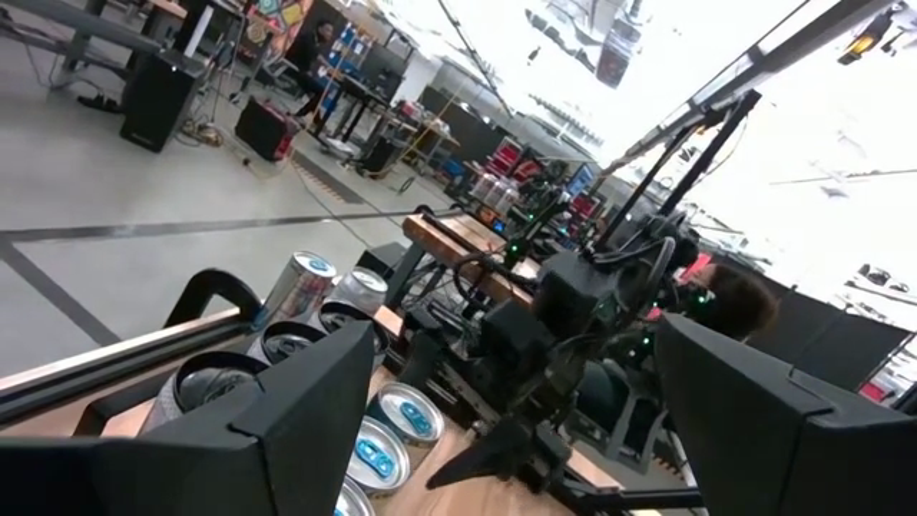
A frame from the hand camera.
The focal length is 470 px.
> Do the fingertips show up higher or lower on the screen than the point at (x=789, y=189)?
lower
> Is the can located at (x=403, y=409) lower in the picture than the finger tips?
yes
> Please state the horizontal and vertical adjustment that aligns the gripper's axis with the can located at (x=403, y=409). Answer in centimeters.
4.9 cm to the left and 14.1 cm down
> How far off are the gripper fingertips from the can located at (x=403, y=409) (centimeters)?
21.7 cm
